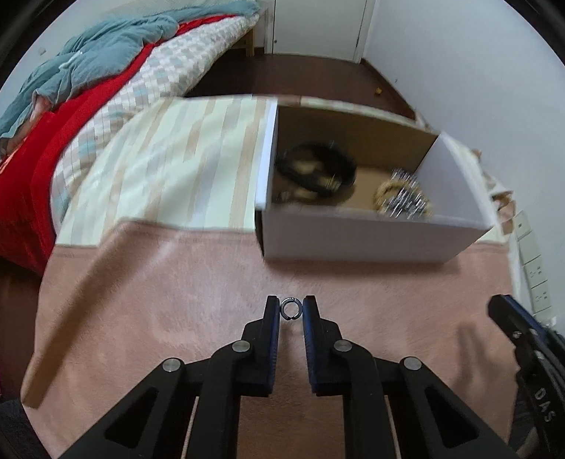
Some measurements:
What's the distance between the pink cloth at (177, 306) and the spot at (121, 244)? Answer in centimetres. Tell me briefly. ~7.1 centimeters
Camera distance of the spot at (415, 228)? Answer in centimetres. Tell me briefly. Looks like 12.6 centimeters.
What's the as-the-crow-flies distance from the spot at (304, 92) to the striped cloth at (177, 169)? Answer in centimetres. Tell me briefly. 129.6 centimeters or so.
